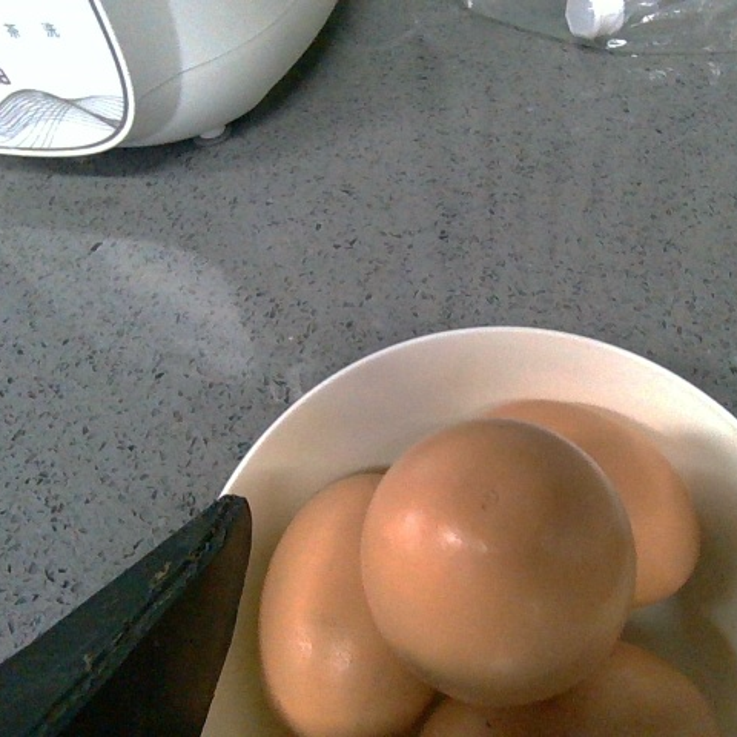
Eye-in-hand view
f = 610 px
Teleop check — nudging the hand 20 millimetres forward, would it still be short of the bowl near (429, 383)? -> yep
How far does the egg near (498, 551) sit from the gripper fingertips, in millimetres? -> roughly 22 millimetres
